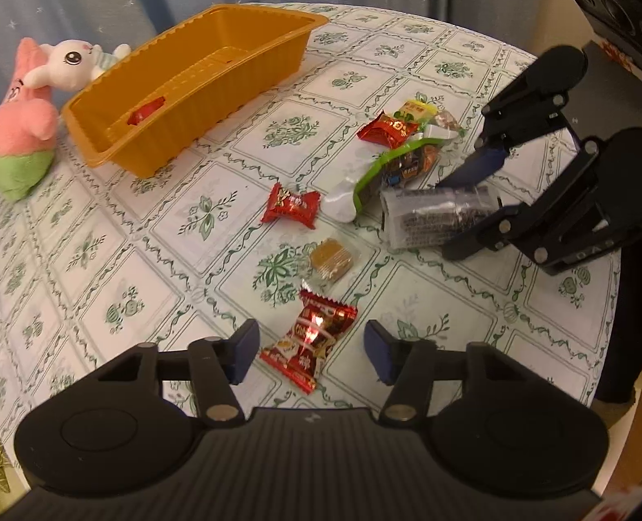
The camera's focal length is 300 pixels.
[request] Can you tell how far the green-edged packet seen at (x=386, y=173) is from the camera?
[reply] Approx. 7.2 in
[request] Need to know the nearer one: the red foil candy seen at (x=311, y=340) or the wrapped caramel seen at (x=332, y=260).
[reply] The red foil candy
[request] What's the camera's distance to the yellow-green packet seen at (x=418, y=111)?
[reply] Approx. 9.1 in
[request] Which is farther from the spot the photo was taken from, the surface at (x=136, y=182) or the surface at (x=228, y=318)?
[reply] The surface at (x=136, y=182)
[request] Which would the camera see as farther away: the surface at (x=258, y=311) or the orange tray seen at (x=246, y=71)?
[reply] The orange tray seen at (x=246, y=71)
[request] The surface at (x=246, y=139) or the surface at (x=269, y=225): which one is nearer the camera?
[reply] The surface at (x=269, y=225)
[request] Estimate the distance from the camera to the surface at (x=162, y=434).
[reply] Approx. 1.9 in
